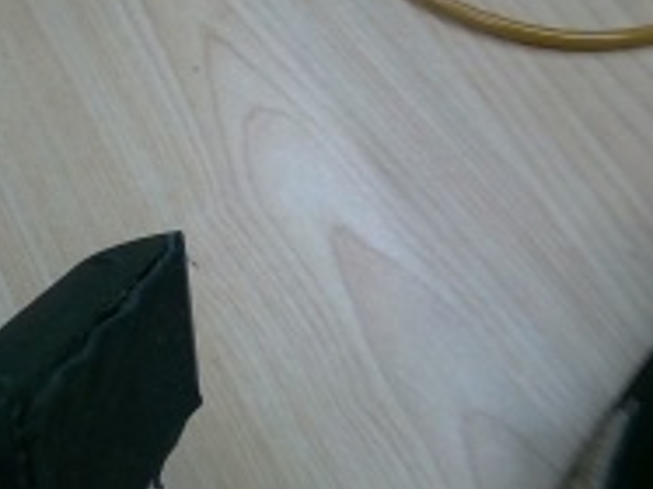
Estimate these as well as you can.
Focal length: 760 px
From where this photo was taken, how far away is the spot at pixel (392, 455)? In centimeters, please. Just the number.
17.5
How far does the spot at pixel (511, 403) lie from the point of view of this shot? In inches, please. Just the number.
7.0
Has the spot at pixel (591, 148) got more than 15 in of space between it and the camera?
Nope
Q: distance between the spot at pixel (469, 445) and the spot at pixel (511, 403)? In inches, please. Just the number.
0.6
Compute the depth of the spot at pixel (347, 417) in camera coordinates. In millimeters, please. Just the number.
179
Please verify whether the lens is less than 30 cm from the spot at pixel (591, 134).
Yep
